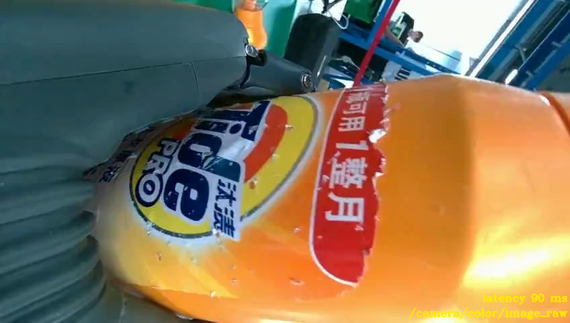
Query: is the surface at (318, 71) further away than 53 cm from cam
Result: Yes
